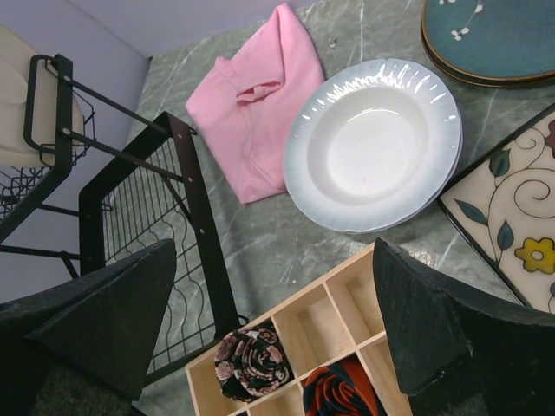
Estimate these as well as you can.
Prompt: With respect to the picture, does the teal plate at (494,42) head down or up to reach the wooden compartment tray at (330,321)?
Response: down

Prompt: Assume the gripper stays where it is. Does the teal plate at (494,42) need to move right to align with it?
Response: no

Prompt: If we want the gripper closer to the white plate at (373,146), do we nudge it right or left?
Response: right

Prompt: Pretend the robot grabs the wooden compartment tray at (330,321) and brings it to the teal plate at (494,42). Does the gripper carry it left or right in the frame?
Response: right

